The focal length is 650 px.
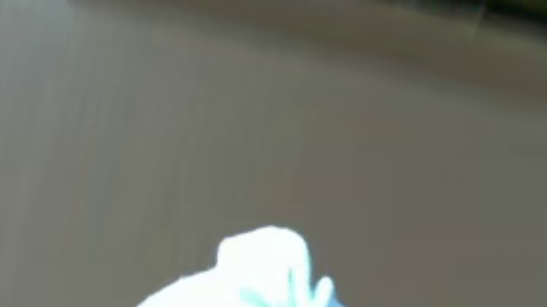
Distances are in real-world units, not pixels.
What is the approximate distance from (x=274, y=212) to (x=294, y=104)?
0.049 m

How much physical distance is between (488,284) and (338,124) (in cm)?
9.9

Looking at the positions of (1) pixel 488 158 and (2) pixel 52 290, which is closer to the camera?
(2) pixel 52 290

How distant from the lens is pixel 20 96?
28.4cm

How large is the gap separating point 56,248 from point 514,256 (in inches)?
7.96

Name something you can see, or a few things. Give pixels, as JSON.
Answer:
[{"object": "white shirt", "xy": [260, 294]}]

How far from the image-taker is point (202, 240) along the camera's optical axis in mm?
285

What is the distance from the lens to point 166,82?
0.290 m

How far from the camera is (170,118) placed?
0.947 ft

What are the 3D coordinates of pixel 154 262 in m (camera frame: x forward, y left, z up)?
(0.282, 0.050, -0.046)

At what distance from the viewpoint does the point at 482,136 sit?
11.81 inches

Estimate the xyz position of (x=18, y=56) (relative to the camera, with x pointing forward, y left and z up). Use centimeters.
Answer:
(28.6, 11.1, 4.2)

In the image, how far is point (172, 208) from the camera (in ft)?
0.936

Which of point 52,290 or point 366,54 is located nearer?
point 52,290

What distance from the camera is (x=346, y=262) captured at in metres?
0.289

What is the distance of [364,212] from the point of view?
292 mm

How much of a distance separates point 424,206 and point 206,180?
0.099 meters
